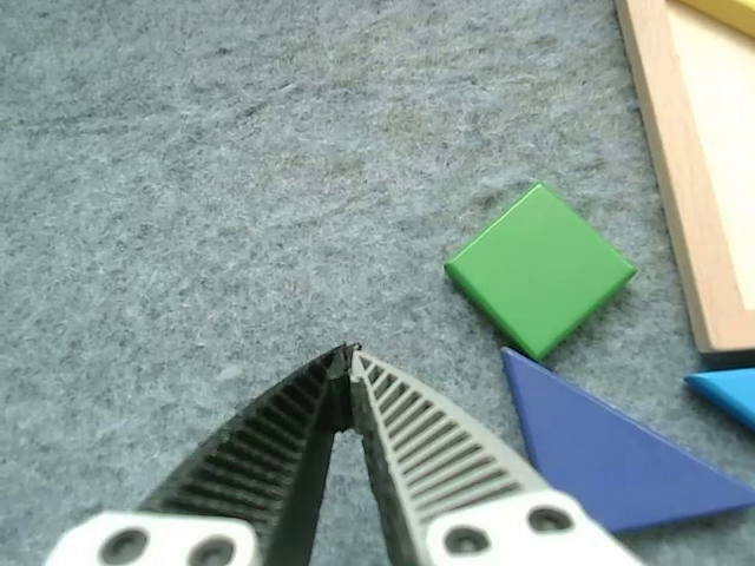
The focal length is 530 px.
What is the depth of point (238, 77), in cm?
18.0
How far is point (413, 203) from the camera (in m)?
0.158
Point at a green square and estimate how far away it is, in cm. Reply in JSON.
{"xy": [542, 269], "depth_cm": 13.7}
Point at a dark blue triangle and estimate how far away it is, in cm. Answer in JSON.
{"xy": [602, 455], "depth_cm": 12.4}
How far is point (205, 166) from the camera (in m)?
0.174
